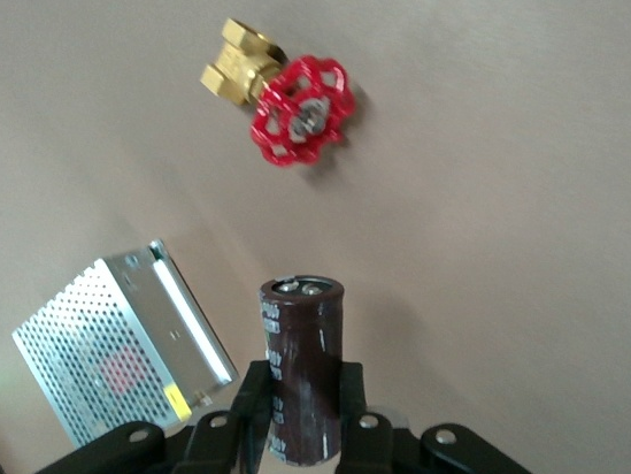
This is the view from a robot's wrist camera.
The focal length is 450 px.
How far back is the spot at (328, 155) relative to the valve at (289, 104), as seen by the camera (cm)?
Answer: 4.6 cm
Check the photo: how much farther is the spot at (152, 247) than the upright capacitor at (301, 368) (cm)?
Answer: 12.8 cm
Camera-to-spot at (246, 54) range (cm)?
Answer: 20.7 cm
What is the distance between the camera and the spot at (364, 99) (cm)?
Answer: 21.1 cm
I need to know which is nearer the camera, the spot at (207, 469) or the spot at (503, 289).
Answer: The spot at (207, 469)
Give me the depth of the spot at (515, 62). [cm]
Answer: 18.2 cm
